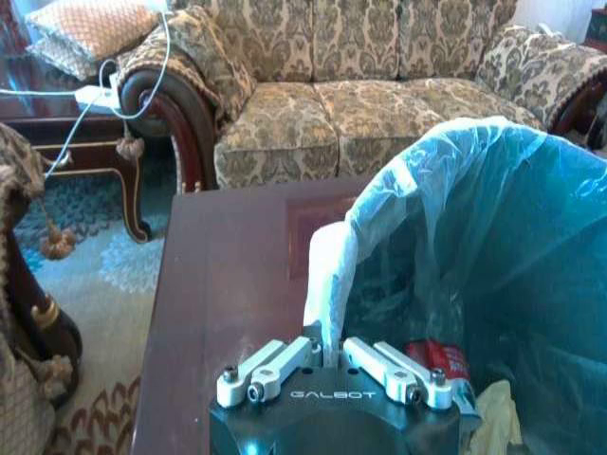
Quick one: depth of the point at (212, 45), in cm? Number only. Answer: 124
Checking: how far is the point at (5, 118) from my camera right now, in cm? Number only. Answer: 114
Quick check: how far is the point at (5, 118) from the point at (212, 45), in cm? Number only. Answer: 80
What's the range from the camera to the point at (175, 147), in cm? Number only. Answer: 121
